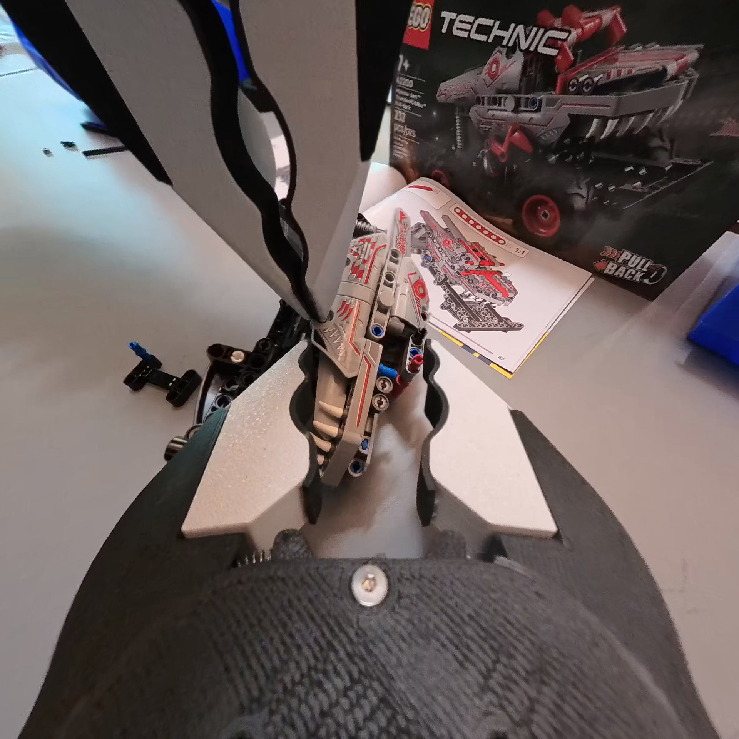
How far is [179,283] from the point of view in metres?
0.247

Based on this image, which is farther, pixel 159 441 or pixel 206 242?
pixel 206 242

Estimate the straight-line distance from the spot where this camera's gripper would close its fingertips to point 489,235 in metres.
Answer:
0.188

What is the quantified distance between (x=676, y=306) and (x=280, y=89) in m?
0.288

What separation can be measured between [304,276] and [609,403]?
0.190 metres

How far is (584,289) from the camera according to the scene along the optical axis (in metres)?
0.236

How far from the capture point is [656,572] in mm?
140

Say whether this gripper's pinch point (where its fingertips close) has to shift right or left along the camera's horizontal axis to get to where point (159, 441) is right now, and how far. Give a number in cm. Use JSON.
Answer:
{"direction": "left", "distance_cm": 12.0}

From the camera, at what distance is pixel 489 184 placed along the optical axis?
25.7 centimetres

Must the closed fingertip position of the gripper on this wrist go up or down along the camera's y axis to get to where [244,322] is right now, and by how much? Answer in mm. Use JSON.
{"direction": "up", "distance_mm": 20}

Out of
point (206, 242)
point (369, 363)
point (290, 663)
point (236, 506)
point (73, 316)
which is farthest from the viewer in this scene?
point (206, 242)

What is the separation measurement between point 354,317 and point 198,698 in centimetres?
11.5

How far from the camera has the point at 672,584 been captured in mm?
138

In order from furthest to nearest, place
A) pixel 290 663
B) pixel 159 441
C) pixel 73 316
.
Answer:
1. pixel 73 316
2. pixel 159 441
3. pixel 290 663

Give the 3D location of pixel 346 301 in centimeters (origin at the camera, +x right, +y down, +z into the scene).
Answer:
(-1.0, -3.0, 13.8)

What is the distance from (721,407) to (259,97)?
54.8cm

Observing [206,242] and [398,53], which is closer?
[398,53]

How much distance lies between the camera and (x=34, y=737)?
3.9 centimetres

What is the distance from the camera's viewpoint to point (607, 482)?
0.161 metres

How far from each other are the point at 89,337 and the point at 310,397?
210mm

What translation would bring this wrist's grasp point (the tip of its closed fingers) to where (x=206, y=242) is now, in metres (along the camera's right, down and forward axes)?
(-0.144, -0.098, 0.122)

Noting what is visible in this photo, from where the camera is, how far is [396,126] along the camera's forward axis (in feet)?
0.931

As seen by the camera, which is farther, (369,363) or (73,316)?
(73,316)

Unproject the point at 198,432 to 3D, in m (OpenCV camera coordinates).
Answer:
(-0.046, 0.017, 0.083)

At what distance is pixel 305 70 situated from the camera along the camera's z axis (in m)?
0.073

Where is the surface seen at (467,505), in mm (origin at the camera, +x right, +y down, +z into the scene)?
(21, 29, 65)

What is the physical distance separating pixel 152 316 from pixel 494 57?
294mm
